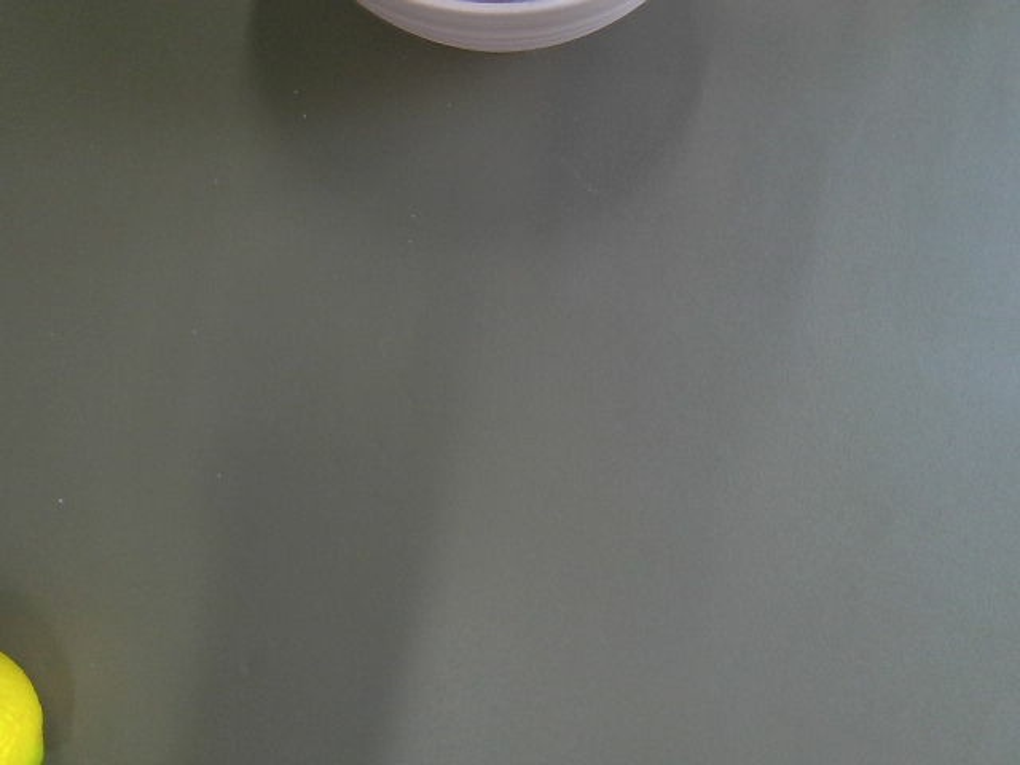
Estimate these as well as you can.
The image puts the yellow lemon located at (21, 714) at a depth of 29.6 cm.
